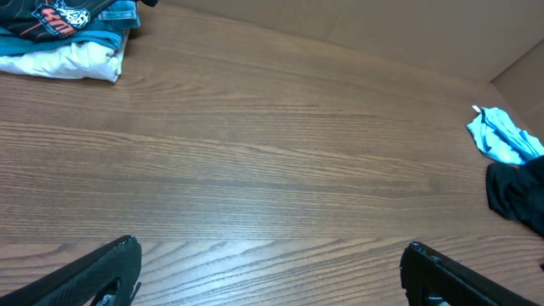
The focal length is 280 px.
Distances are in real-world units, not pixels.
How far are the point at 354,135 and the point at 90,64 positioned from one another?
1.573 feet

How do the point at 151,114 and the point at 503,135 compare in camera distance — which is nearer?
the point at 151,114

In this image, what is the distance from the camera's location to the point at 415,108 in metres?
0.709

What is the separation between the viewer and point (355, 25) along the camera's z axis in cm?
71.9

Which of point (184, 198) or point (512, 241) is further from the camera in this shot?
point (512, 241)

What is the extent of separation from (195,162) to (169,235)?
0.371 ft

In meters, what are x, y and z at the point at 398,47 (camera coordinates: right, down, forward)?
(0.362, -0.308, 0.793)

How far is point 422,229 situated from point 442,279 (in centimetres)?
47.8

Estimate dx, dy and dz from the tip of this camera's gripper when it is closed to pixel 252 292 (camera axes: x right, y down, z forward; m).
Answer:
(-0.025, 0.139, 0.246)

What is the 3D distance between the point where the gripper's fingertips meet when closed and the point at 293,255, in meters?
0.311

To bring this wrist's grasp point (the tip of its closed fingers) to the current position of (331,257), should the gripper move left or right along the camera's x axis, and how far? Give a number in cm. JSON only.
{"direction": "right", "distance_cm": 8.6}

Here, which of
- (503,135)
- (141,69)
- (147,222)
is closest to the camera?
(147,222)

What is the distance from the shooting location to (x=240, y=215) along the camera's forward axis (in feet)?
1.288

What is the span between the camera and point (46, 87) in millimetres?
407

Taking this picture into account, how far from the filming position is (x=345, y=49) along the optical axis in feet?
2.498

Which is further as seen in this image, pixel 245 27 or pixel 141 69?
pixel 245 27

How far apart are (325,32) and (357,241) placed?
0.545m

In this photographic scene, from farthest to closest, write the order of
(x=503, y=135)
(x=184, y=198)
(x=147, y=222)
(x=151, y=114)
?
(x=503, y=135) → (x=151, y=114) → (x=184, y=198) → (x=147, y=222)

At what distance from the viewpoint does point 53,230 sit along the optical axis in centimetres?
30.9

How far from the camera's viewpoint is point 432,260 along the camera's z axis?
0.256 feet

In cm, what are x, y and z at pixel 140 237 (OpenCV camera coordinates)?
(-16.1, 10.2, 33.5)

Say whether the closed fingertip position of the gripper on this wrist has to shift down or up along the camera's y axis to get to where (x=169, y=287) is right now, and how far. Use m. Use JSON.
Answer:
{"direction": "down", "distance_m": 0.121}

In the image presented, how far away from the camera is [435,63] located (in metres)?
0.859

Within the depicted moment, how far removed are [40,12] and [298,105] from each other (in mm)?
427

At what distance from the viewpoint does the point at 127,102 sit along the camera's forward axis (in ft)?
1.435

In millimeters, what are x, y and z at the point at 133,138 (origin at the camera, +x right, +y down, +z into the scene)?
(-206, -23, 406)

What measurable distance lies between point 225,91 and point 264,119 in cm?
9.3
